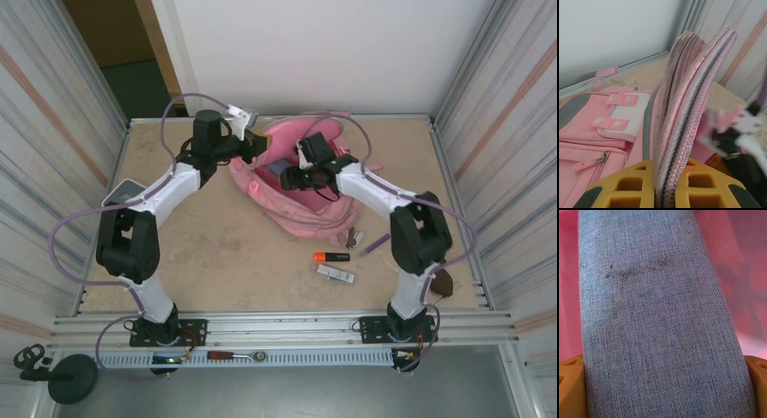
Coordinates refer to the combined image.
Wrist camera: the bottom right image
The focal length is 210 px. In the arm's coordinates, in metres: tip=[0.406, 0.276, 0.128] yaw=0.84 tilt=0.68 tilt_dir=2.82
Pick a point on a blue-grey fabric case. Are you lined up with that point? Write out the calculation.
Blue-grey fabric case: at (650, 323)
Where the gripper would land if it went straight down: (671, 365)
Offset right in the picture ≈ -0.004 m
Offset up in the picture ≈ 0.019 m
Picture right, in the arm's axes = (cos(yaw), sin(yaw)) = (cos(0.84), sin(0.84)) = (0.667, 0.745)
Picture up, in the arm's axes = (-sin(yaw), cos(yaw)) = (-0.745, 0.667)
Move = offset right · picture right + offset up · picture up = -0.004 · (0.667, 0.745) + 0.019 · (-0.745, 0.667) = (-0.017, 0.010) m
New position = tip + move = (0.406, 0.276) + (-0.017, 0.010) = (0.389, 0.286) m
Distance to move = √((-0.017)² + 0.010²) = 0.01972 m
Lined up (within 0.02 m)? 0.01972 < 0.02, so yes
